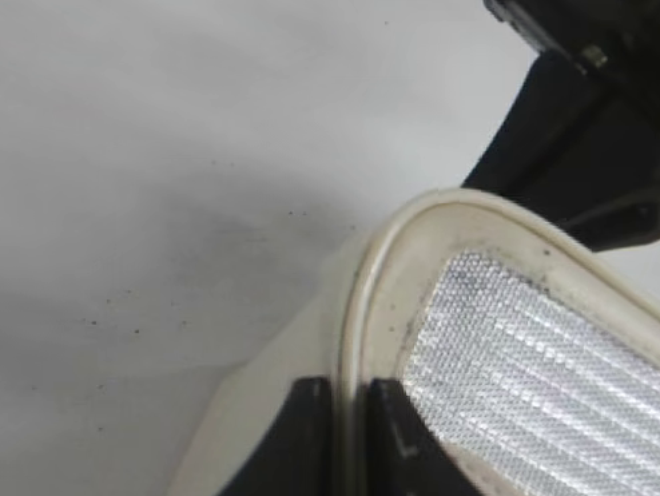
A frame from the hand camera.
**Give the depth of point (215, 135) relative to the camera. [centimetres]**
30.3 cm

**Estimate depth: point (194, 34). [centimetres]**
32.0 cm

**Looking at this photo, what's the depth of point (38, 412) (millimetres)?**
237 mm

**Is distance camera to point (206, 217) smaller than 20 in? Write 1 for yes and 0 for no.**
1

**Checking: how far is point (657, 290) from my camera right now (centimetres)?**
35.9 cm

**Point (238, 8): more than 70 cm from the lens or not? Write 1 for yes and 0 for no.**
0

